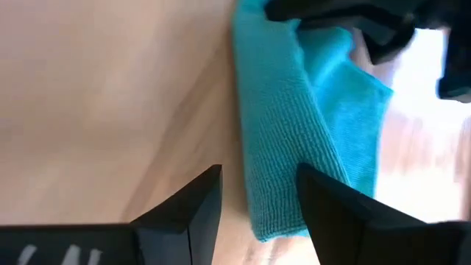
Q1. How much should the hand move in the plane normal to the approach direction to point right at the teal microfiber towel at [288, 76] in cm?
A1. 1.6 to the right, 4.0 up

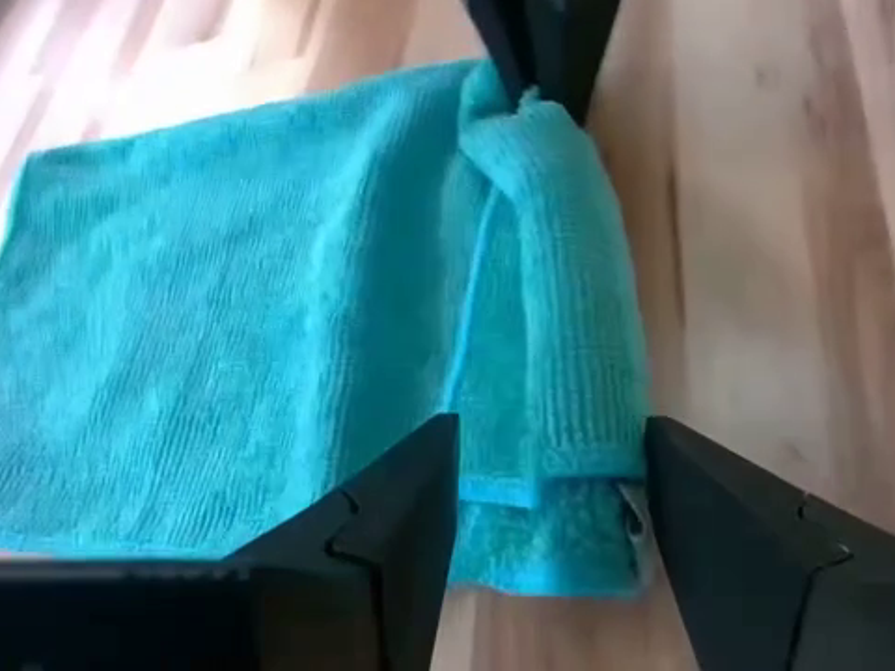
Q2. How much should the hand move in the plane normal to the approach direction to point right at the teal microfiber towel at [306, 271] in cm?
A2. 6.6 to the left, 1.7 up

